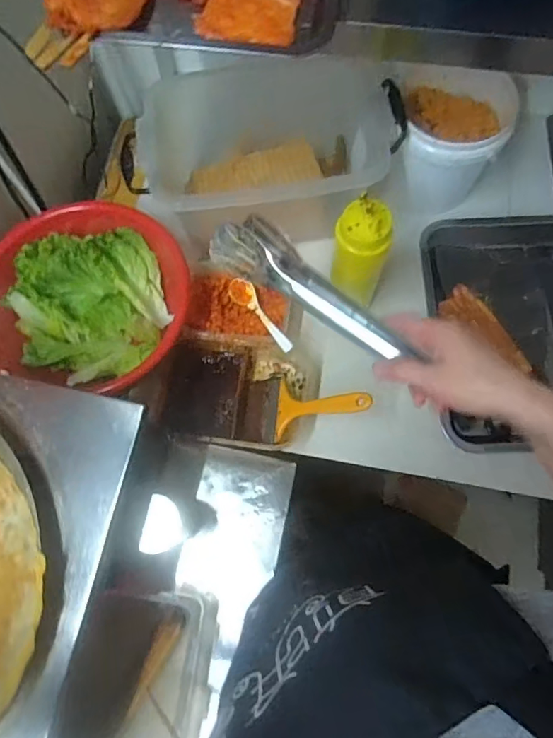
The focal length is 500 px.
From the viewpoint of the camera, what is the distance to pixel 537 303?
74.9 cm

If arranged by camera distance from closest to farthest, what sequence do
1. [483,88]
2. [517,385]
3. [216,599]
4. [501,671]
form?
[501,671]
[517,385]
[216,599]
[483,88]

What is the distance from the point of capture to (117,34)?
46.0 centimetres

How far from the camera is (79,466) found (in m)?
0.50

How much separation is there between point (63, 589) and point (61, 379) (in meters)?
0.32

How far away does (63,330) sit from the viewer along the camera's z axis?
2.346 ft

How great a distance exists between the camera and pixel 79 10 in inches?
17.43

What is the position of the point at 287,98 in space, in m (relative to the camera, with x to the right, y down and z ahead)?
(0.018, -0.438, 0.801)

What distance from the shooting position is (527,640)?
0.694 ft

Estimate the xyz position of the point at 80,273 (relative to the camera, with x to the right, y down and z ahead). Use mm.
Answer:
(-285, -139, 717)

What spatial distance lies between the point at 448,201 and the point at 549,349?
27.2cm

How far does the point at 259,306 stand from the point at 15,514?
0.41m

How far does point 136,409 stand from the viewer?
52.0 centimetres

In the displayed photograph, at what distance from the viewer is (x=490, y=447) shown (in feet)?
2.09

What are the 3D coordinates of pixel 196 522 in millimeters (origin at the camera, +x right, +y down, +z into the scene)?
(-105, 204, 656)

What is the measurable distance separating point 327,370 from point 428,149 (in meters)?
0.34

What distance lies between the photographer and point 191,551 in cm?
65.0

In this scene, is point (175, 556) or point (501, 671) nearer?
point (501, 671)

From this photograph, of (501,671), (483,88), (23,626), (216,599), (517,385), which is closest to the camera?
(501,671)

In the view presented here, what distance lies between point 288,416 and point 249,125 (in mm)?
507

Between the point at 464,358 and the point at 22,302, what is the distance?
593mm

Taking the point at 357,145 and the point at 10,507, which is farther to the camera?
the point at 357,145

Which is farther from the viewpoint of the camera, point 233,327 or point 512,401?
point 233,327
